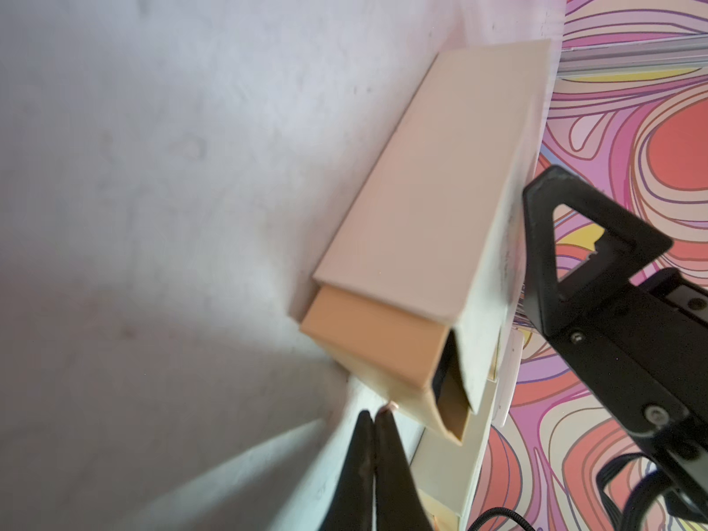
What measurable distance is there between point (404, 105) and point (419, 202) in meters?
0.034

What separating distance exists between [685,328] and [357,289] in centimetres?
15.4

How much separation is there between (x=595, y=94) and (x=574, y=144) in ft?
0.320

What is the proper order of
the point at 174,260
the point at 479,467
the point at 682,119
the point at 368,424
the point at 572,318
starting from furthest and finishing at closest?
the point at 682,119
the point at 479,467
the point at 572,318
the point at 368,424
the point at 174,260

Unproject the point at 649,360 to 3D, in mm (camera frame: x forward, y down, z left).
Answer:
(122, 39, -128)

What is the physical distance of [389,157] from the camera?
0.080 metres

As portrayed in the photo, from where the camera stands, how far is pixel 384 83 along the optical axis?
0.076 meters

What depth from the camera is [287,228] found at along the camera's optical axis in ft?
0.200

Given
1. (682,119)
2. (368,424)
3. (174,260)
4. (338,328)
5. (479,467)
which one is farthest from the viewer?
(682,119)

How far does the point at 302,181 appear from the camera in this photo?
6.1 centimetres

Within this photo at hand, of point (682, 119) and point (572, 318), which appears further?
point (682, 119)

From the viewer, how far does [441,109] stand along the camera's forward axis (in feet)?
0.277

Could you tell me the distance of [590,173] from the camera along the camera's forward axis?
0.562 metres

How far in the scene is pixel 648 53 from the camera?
0.515 m

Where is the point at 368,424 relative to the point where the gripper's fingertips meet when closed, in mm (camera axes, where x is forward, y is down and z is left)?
(-9, -6, 0)

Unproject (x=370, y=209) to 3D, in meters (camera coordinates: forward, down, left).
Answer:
(0.073, -0.013, -0.004)

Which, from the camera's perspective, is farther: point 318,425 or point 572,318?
point 572,318

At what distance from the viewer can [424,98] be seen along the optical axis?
0.290ft

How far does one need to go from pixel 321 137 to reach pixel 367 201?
0.019m

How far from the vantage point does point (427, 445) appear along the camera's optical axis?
0.638ft

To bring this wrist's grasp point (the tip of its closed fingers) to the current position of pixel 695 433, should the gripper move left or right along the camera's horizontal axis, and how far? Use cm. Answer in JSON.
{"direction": "right", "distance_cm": 12.5}

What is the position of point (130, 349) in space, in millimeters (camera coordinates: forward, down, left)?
(43, 11, 31)

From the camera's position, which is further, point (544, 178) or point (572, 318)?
point (572, 318)

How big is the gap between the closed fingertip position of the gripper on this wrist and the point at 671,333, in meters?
0.138

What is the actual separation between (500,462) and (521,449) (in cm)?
5.1

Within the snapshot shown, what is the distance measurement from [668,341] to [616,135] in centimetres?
62.2

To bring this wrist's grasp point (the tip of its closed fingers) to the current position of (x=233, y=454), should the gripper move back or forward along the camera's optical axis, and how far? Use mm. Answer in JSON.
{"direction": "back", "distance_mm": 33}
